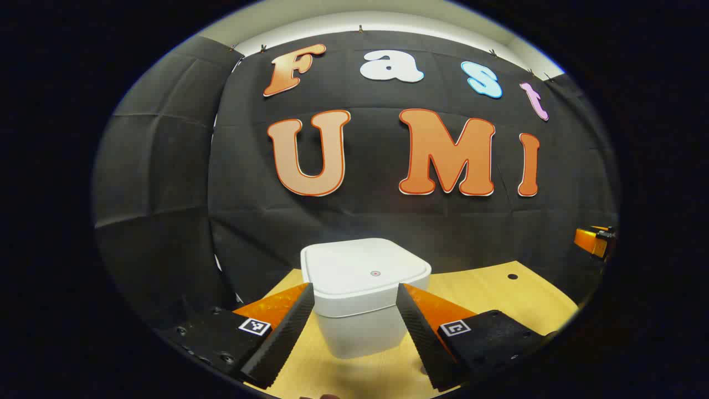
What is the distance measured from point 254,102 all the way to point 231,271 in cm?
86.2

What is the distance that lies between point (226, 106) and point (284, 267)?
2.853ft

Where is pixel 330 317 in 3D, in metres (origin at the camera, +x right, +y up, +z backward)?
(-0.036, -0.187, -0.208)

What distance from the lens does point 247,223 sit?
2.044 ft

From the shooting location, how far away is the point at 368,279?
238 millimetres

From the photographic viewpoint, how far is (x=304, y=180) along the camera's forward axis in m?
0.59

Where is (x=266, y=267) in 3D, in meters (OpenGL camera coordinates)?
(-0.420, -0.341, -0.719)

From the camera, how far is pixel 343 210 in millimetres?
607

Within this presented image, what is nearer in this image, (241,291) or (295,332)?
(295,332)

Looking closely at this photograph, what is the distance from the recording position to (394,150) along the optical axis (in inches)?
20.42

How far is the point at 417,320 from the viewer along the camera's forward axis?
8.2 cm

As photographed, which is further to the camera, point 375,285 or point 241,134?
point 241,134

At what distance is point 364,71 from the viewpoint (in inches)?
18.12

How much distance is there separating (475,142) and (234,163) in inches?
34.76

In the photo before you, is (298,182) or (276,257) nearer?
(298,182)

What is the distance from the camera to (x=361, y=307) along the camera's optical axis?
21.1 centimetres

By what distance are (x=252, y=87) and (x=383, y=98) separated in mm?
557

